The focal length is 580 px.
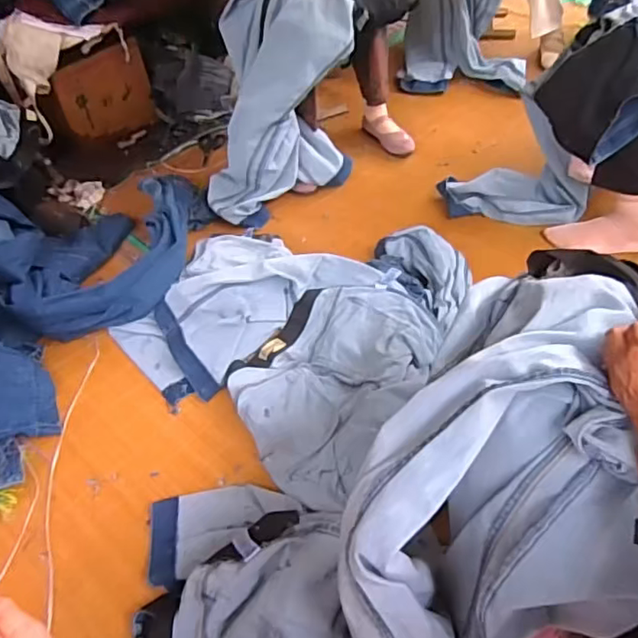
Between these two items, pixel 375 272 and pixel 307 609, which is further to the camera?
pixel 375 272

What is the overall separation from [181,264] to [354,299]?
40.2 centimetres

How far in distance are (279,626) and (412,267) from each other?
85.0 cm

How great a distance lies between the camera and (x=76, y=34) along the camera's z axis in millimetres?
1503

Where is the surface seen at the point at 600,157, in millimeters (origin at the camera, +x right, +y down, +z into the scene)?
(631, -361, 1285)

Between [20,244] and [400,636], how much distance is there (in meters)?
1.21

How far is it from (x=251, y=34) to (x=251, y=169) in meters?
0.35

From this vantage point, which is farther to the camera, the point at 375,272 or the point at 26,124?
the point at 26,124

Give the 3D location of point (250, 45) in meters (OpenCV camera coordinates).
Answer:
(-0.180, -0.722, 1.511)

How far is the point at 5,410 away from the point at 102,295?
29.5 centimetres

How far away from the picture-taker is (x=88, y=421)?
3.732 feet

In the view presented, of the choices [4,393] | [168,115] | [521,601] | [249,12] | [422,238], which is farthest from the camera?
[168,115]

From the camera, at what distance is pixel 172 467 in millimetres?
1050

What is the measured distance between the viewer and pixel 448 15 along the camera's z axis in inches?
82.28

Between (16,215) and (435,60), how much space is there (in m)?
1.57

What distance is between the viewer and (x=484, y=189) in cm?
154.4

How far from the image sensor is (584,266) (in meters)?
0.72

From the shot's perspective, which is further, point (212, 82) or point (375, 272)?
point (212, 82)

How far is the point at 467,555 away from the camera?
66.6cm

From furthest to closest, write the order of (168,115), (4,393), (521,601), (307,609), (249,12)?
(168,115), (249,12), (4,393), (307,609), (521,601)

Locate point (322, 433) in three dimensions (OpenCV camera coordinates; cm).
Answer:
(0.5, 20.8, 105.3)

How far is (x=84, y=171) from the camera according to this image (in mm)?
1898

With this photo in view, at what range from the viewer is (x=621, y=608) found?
21.33 inches
